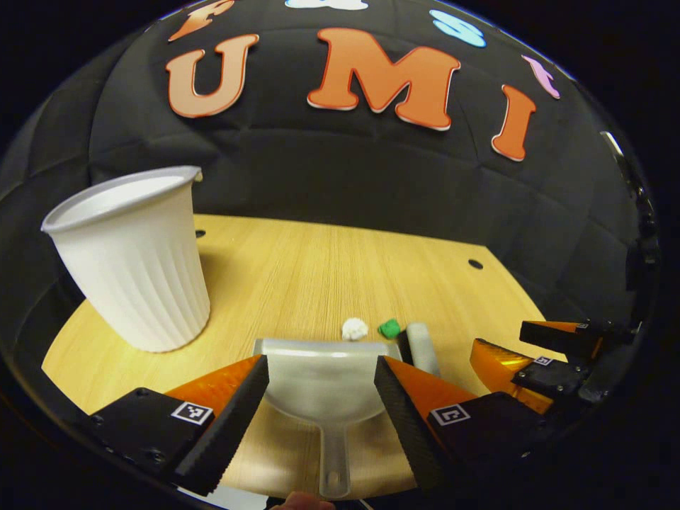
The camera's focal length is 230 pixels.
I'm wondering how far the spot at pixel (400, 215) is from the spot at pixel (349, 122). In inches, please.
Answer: 12.7 inches
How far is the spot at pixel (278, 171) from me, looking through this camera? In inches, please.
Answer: 20.6 inches
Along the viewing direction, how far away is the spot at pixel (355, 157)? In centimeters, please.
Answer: 51.0 centimeters
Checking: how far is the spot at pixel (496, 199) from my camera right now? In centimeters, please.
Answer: 58.0 centimeters
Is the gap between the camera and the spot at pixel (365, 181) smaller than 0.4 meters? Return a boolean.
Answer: false
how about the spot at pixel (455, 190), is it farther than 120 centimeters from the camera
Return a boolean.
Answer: false
